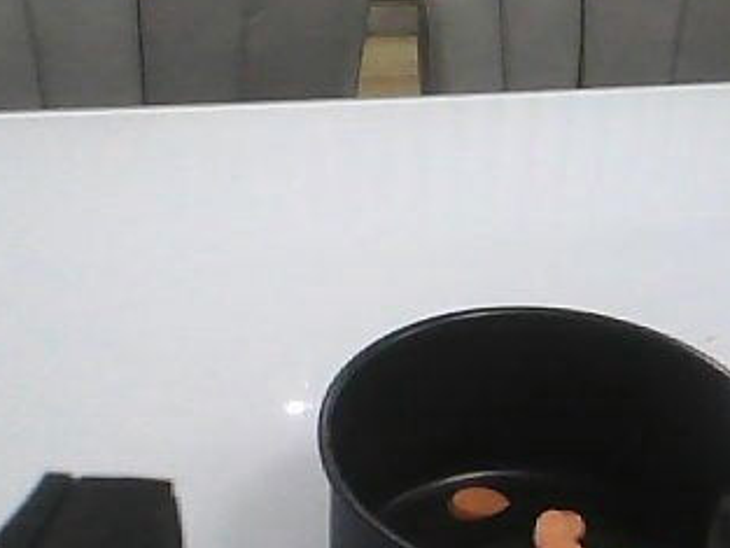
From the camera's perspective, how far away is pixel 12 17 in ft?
4.125

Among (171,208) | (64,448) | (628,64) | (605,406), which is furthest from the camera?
(628,64)

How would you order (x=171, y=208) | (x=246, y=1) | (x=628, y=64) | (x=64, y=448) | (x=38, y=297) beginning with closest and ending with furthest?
1. (x=64, y=448)
2. (x=38, y=297)
3. (x=171, y=208)
4. (x=246, y=1)
5. (x=628, y=64)

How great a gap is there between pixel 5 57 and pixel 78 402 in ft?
2.593

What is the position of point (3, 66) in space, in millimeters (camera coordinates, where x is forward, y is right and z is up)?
(1260, -382, 220)

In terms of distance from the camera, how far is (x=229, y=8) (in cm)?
132.0

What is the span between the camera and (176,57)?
1.352 metres

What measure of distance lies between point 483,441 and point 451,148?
0.391m

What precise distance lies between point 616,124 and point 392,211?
0.244 metres

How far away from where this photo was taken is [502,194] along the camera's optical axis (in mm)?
784

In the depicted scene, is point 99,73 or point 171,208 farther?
point 99,73

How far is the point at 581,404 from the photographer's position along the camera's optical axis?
483 mm

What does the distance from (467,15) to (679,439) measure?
35.78 inches

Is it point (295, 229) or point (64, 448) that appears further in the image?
point (295, 229)

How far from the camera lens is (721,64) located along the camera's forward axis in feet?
4.499

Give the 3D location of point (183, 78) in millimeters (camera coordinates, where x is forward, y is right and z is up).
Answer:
(1362, -211, 228)

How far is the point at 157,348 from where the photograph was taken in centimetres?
60.9

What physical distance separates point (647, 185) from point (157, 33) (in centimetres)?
73.0

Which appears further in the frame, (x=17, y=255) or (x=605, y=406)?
(x=17, y=255)

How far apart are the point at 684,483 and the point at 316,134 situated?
485mm

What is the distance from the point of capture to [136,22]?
4.396 feet

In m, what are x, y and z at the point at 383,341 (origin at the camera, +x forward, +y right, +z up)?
(0.454, 0.007, -0.027)

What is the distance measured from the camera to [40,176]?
0.792 meters
